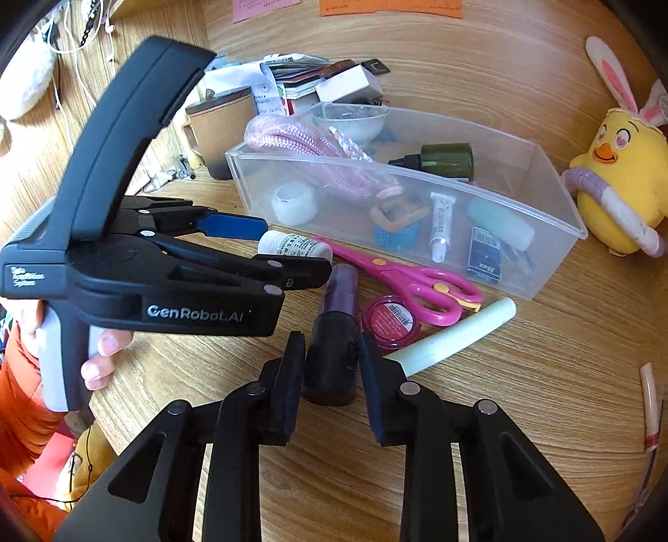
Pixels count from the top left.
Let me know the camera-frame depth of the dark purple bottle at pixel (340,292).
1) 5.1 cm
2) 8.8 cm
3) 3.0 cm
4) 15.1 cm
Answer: 4) 15.1 cm
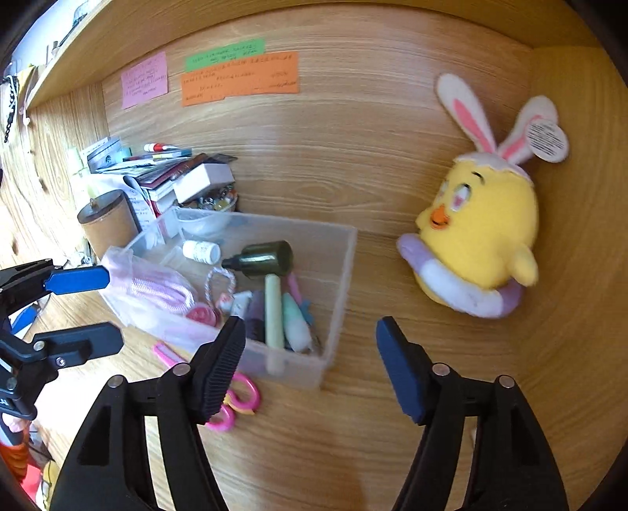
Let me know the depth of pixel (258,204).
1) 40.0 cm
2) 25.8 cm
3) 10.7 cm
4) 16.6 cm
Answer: 1) 40.0 cm
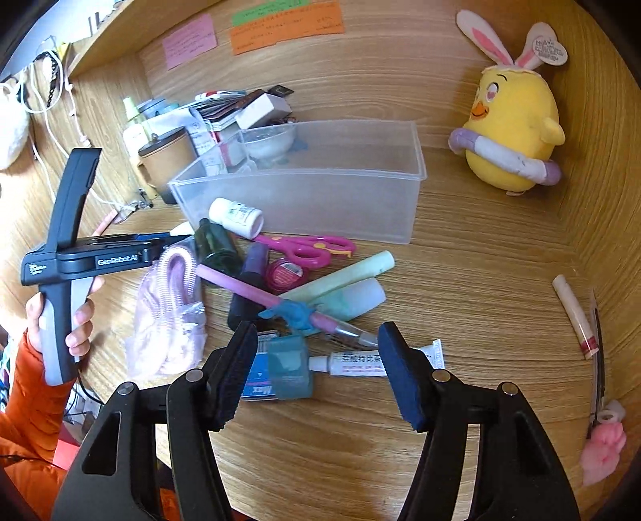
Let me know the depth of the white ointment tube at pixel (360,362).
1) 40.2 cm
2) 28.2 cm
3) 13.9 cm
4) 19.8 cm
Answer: 3) 13.9 cm
